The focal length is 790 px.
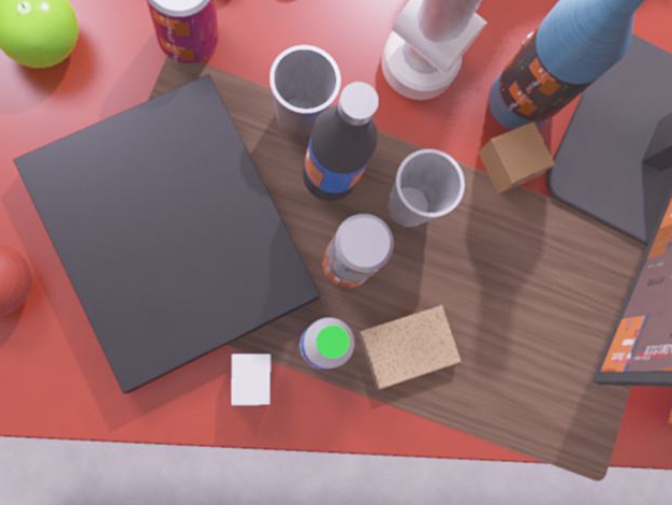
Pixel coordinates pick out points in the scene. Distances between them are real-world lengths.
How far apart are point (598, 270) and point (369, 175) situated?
0.272 m

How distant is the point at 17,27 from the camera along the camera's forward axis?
0.761 m

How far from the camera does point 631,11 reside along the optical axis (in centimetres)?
63.7

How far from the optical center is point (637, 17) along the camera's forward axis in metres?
0.917

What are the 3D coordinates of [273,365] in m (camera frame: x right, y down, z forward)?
(-0.065, 0.117, 0.811)

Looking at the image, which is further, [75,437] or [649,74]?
[649,74]

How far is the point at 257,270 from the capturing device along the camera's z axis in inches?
30.92

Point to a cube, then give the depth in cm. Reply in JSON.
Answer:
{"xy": [515, 157], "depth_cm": 81.9}

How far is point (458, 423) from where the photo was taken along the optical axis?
82.1cm

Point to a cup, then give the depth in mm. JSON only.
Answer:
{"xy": [425, 188], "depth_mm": 837}

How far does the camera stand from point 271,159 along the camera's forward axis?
2.766 feet

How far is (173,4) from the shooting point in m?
0.730

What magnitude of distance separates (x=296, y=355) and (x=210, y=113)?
10.38 inches

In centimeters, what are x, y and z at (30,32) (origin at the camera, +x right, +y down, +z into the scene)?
(-29.7, -21.3, 76.4)

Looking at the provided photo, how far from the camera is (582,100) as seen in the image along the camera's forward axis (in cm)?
88.2

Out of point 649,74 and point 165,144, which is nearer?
point 165,144

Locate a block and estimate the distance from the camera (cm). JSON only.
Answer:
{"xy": [250, 379], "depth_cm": 76.2}

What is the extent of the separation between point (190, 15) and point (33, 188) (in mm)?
230

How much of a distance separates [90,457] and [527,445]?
0.915 m

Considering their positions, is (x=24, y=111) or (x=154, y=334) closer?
(x=154, y=334)
